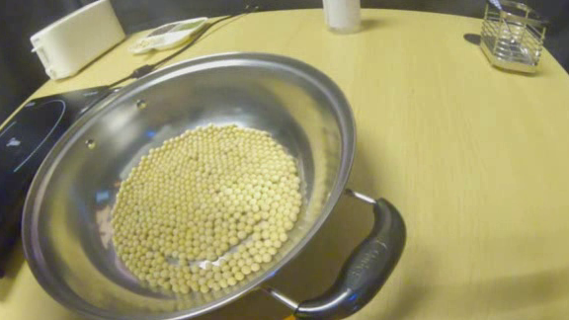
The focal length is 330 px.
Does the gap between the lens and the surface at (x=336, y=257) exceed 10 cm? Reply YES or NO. YES
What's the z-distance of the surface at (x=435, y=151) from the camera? 28 cm
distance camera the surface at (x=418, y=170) 26 cm
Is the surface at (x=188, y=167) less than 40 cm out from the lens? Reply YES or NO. YES
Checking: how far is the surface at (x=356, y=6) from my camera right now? 46 cm
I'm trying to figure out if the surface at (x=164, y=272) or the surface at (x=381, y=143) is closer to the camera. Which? The surface at (x=164, y=272)
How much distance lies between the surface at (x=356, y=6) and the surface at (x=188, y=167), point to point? 40 cm
